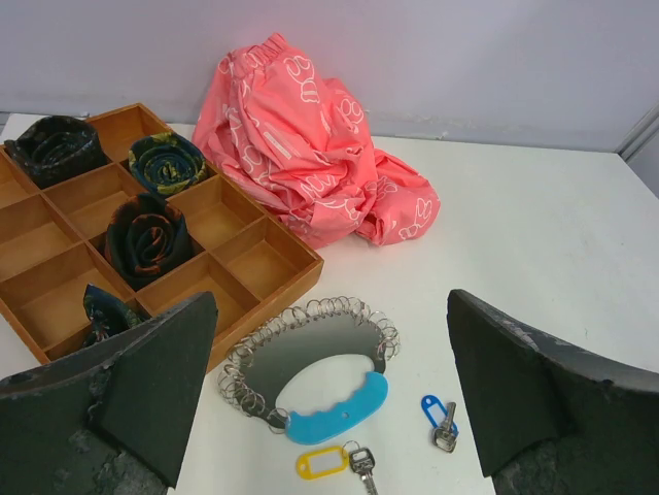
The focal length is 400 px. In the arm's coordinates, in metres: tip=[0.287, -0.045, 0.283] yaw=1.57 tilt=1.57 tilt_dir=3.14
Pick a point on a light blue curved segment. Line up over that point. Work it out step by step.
Light blue curved segment: pixel (307, 430)
Going straight down, the gripper lands at: (270, 462)
Error right in the picture: about 0.032 m
Error up in the picture: about 0.028 m
Picture right, in the arm's axes = (cos(yaw), sin(yaw)) = (cos(1.57), sin(1.57)) = (0.001, 1.000)
Picture up, in the arm's axes = (-sin(yaw), cos(yaw)) = (-1.000, 0.001)
Move = error right * picture right + error up * picture up = 0.032 * (0.001, 1.000) + 0.028 * (-1.000, 0.001) = (-0.028, 0.032) m
Target = tip + move = (0.287, -0.045) + (-0.028, 0.032) = (0.259, -0.013) m
Distance to move = sqrt((-0.028)^2 + 0.032^2) = 0.043 m
Lined up to begin with (within 0.02 m)? 0.043 >= 0.02, so no
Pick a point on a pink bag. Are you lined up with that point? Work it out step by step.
Pink bag: pixel (284, 129)
Going straight down, the gripper lands at: (270, 462)
Error right in the picture: about -0.023 m (as if seen from straight overhead; perspective puts the point's pixel right of the landing spot)
Error up in the picture: about 0.334 m
Picture right, in the arm's axes = (cos(yaw), sin(yaw)) = (cos(1.57), sin(1.57)) = (0.001, 1.000)
Picture up, in the arm's axes = (-sin(yaw), cos(yaw)) = (-1.000, 0.001)
Move = error right * picture right + error up * picture up = -0.023 * (0.001, 1.000) + 0.334 * (-1.000, 0.001) = (-0.334, -0.023) m
Target = tip + move = (0.287, -0.045) + (-0.334, -0.023) = (-0.047, -0.068) m
Distance to move = sqrt((-0.334)^2 + (-0.023)^2) = 0.335 m
Lined up (within 0.02 m)? 0.335 >= 0.02, so no
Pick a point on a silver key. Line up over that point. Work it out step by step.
Silver key: pixel (445, 438)
Going straight down, the gripper lands at: (270, 462)
Error right in the picture: about 0.172 m
Error up in the picture: about 0.027 m
Picture right, in the arm's axes = (cos(yaw), sin(yaw)) = (cos(1.57), sin(1.57)) = (0.001, 1.000)
Picture up, in the arm's axes = (-sin(yaw), cos(yaw)) = (-1.000, 0.001)
Move = error right * picture right + error up * picture up = 0.172 * (0.001, 1.000) + 0.027 * (-1.000, 0.001) = (-0.027, 0.172) m
Target = tip + move = (0.287, -0.045) + (-0.027, 0.172) = (0.260, 0.127) m
Distance to move = sqrt((-0.027)^2 + 0.172^2) = 0.174 m
Lined up to begin with (within 0.02 m)? 0.174 >= 0.02, so no
